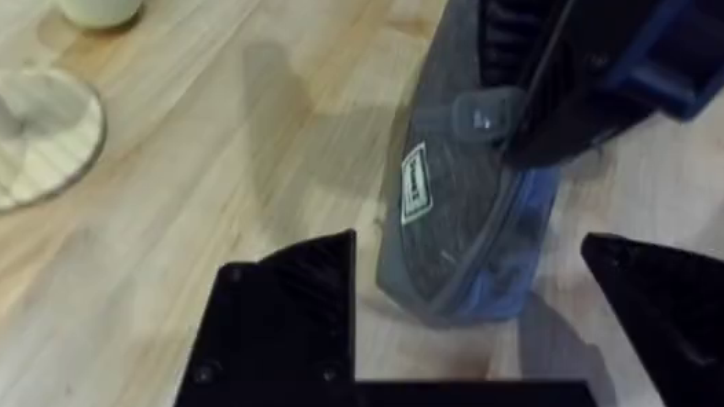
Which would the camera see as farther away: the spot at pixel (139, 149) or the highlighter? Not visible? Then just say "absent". absent
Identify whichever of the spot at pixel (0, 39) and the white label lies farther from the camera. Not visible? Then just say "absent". the spot at pixel (0, 39)
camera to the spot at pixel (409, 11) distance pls 384 millimeters
